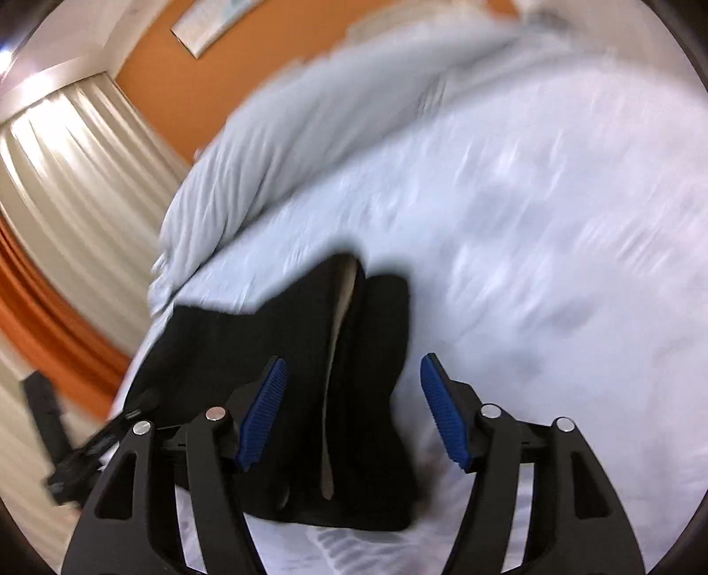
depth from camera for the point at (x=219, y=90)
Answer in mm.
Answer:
1313 mm
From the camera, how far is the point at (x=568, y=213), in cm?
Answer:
16.2 cm
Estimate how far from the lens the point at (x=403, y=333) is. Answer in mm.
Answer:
177 mm
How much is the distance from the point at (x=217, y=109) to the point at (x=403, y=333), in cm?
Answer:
202.5 cm
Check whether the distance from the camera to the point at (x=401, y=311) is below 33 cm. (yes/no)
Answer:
Yes
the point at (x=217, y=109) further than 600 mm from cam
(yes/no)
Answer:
Yes
